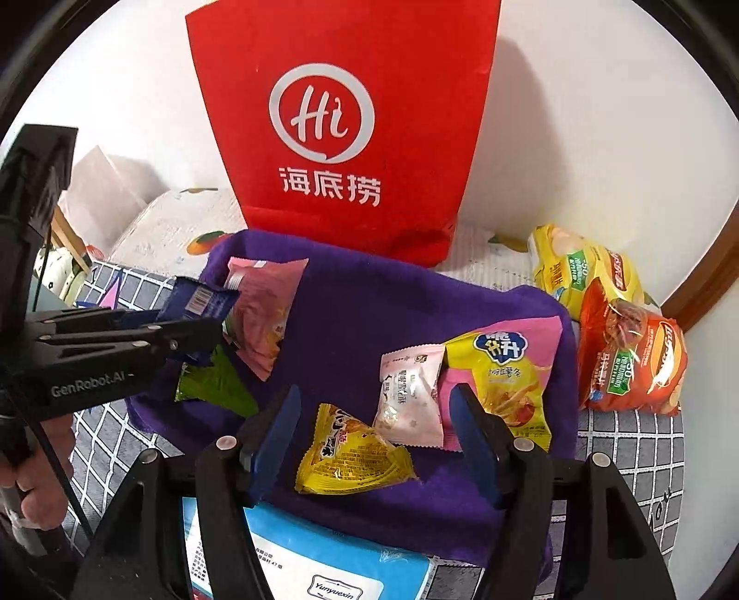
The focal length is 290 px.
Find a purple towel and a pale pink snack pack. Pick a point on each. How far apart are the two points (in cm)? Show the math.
Purple towel: at (360, 307), depth ≈ 25.2 cm
Pale pink snack pack: at (406, 417), depth ≈ 18.4 cm
Difference in the image plane ≈ 8.4 cm
Depth difference = 25.2 - 18.4 = 6.8 cm
Straight-line distance = √(difference in the image plane² + depth difference²) = √(8.4² + 6.8²) = 10.8 cm
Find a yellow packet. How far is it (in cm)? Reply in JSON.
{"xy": [347, 459], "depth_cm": 15.3}
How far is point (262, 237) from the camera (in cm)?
26.1
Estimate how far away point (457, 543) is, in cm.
14.1
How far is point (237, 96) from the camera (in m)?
0.154
